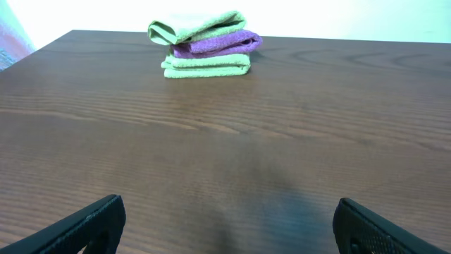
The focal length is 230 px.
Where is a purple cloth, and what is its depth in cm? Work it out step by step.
Position in the image: (240, 41)
Edges: (175, 56), (261, 37)
Size in the image = √((261 − 175)² + (56 − 37)²) = 88 px
Real size ≈ 16.1 cm
Depth = focal length × real size ÷ size in the image = 230 × 16.1 ÷ 88 = 42.1 cm
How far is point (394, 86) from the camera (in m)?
0.395
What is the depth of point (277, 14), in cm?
57.5
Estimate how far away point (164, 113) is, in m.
0.358
